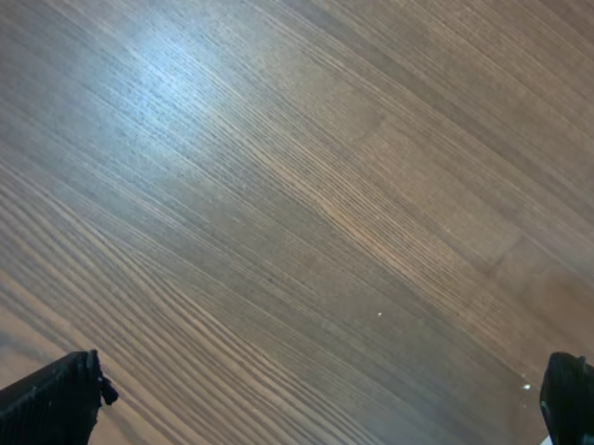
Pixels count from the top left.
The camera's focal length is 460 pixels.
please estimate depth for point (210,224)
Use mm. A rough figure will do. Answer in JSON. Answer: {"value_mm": 387}
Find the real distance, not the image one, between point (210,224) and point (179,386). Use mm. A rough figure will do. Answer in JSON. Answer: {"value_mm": 136}
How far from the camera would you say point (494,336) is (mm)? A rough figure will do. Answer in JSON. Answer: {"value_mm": 405}
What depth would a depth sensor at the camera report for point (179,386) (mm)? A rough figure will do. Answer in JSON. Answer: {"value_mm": 388}
